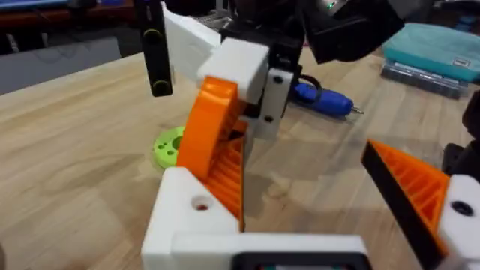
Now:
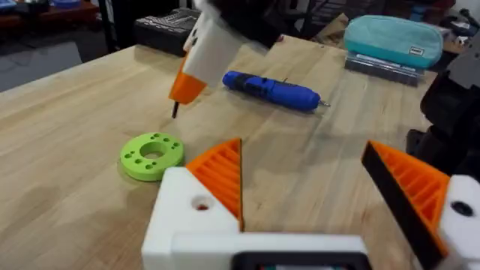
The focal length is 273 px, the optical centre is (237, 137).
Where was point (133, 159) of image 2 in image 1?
[166, 150]
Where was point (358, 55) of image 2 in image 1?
[396, 64]
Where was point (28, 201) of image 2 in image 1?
[69, 180]
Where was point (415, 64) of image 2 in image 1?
[459, 76]
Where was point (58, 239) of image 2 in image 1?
[93, 218]
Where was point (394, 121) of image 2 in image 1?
[431, 134]
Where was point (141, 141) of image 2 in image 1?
[174, 134]
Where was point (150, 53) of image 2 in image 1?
hidden
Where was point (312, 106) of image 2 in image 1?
[344, 112]
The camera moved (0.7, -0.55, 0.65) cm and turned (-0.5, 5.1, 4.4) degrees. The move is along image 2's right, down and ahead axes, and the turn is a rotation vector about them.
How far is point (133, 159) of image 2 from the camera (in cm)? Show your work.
Match in image 1: (166, 150)
Lens distortion: small
Without the rotation = (166, 150) rotated by (0.5, -5.1, -4.4) degrees = (141, 154)
Shift in x = 141 − 133 = 8 px, too small to triangulate
Depth ≈ 37.7 cm
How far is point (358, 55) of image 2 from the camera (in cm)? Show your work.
Match in image 1: (396, 64)
Lens distortion: small
Without the rotation = (396, 64) rotated by (0.5, -5.1, -4.4) degrees = (360, 54)
Shift in x = 360 − 358 = 2 px, too small to triangulate
Depth ≈ 75.0 cm
